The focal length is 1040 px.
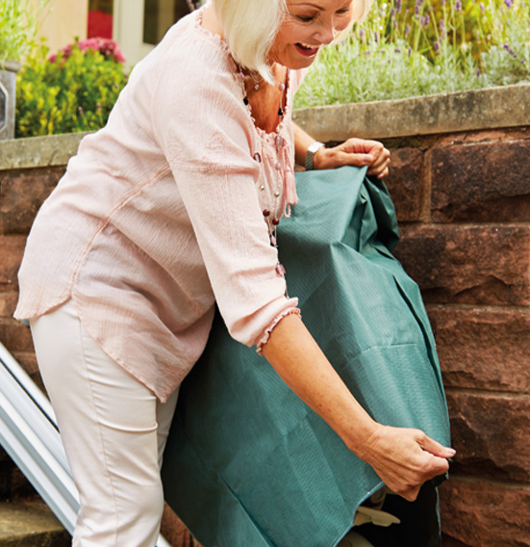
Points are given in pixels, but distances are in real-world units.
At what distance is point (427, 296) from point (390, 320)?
447mm

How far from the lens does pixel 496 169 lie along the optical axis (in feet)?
7.37

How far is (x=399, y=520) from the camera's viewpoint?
6.71ft

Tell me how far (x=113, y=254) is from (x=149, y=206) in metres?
0.12

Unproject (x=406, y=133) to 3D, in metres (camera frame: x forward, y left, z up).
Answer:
(2.38, -0.32, 0.31)

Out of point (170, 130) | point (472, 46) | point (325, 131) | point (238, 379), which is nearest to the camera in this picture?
point (170, 130)

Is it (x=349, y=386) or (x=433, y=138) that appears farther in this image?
(x=433, y=138)

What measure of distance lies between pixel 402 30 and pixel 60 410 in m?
2.97

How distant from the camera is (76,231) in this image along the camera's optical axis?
6.26ft

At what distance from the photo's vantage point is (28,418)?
293 centimetres

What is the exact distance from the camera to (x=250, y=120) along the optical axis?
1761 millimetres

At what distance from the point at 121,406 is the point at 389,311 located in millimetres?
525

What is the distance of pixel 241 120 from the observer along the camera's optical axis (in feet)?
5.67

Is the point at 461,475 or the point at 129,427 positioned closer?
the point at 129,427

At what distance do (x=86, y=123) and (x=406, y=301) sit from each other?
268 cm

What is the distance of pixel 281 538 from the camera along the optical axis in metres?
1.92

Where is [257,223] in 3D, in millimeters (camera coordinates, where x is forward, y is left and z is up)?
(1684, 13, 80)

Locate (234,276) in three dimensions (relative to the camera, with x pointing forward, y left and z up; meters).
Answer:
(1.66, 0.05, -0.01)

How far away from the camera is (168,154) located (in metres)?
1.70

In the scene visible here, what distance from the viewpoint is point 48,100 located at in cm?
422

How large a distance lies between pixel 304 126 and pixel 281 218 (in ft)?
1.83

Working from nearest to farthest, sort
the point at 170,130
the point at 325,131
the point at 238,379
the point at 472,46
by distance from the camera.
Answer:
the point at 170,130 < the point at 238,379 < the point at 325,131 < the point at 472,46
